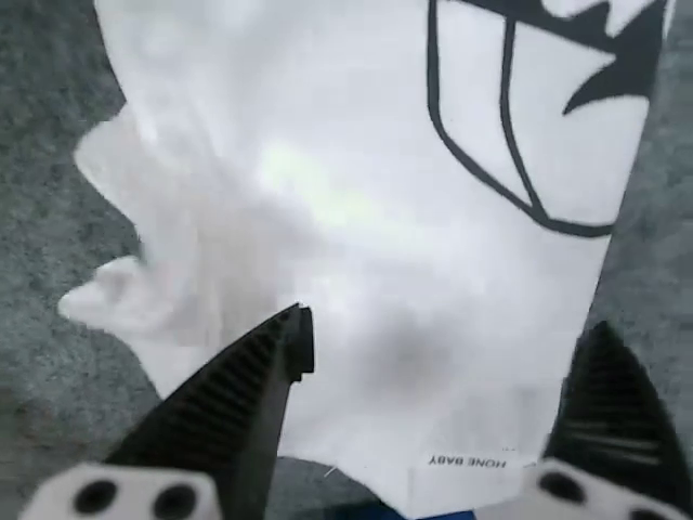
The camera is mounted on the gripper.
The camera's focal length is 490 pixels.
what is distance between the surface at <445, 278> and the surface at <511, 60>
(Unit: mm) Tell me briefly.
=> About 73 mm, straight-line.
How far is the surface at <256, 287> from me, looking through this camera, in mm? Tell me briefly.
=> 181 mm, roughly.
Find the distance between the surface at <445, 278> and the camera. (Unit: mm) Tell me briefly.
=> 173 mm, roughly.
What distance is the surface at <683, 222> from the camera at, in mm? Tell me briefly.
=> 156 mm from the camera.
